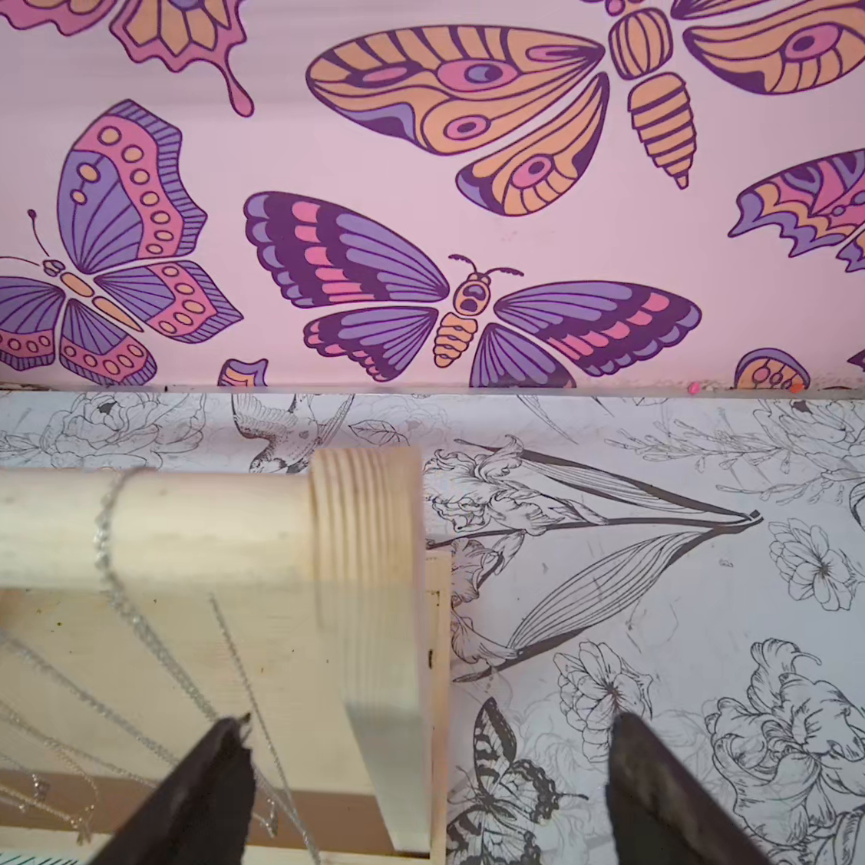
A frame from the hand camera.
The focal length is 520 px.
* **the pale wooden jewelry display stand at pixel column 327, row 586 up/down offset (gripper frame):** up by 4.0 cm
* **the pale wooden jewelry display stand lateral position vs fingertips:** left by 1.4 cm
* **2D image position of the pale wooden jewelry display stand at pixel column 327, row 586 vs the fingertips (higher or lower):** higher
